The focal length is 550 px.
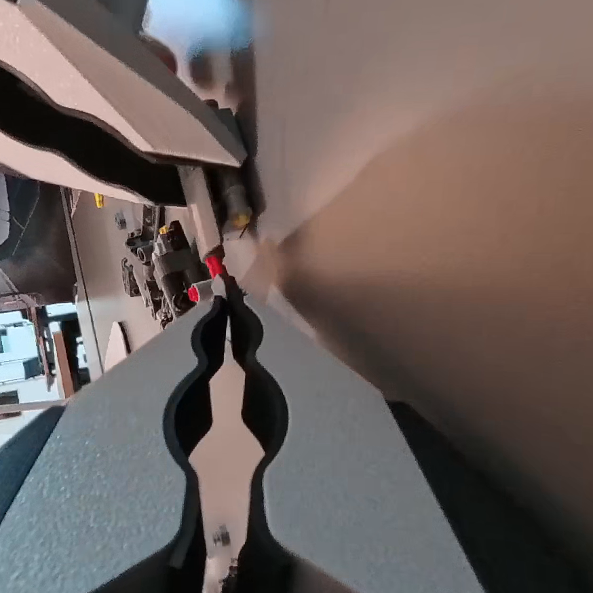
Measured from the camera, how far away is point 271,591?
6.8cm

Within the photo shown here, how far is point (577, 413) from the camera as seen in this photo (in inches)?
3.07

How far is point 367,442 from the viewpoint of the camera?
0.284ft

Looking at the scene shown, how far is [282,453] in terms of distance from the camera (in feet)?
0.270

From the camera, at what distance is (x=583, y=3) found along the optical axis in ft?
0.241

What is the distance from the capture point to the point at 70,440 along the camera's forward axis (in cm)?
8.1

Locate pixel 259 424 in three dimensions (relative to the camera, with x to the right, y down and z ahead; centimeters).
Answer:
(-0.8, 2.6, 10.5)

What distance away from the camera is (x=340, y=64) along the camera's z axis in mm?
118

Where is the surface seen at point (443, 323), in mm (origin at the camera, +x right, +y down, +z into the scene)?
(24, 6, 99)

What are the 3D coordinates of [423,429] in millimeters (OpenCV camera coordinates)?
(20, 23, 90)

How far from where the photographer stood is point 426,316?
103 mm

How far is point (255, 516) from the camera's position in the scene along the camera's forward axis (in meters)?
0.071
